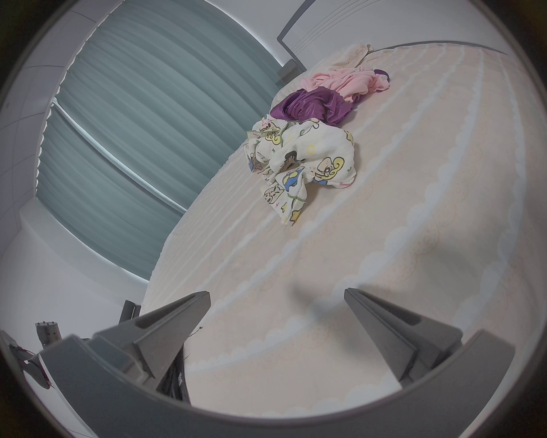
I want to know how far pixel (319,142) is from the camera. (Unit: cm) 16.5cm
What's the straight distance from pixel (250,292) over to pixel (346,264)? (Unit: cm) 12.1cm
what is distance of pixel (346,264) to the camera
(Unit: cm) 11.7cm
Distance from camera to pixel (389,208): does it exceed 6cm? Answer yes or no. yes
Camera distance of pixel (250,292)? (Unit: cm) 17.5cm
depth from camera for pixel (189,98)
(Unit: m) 0.980m
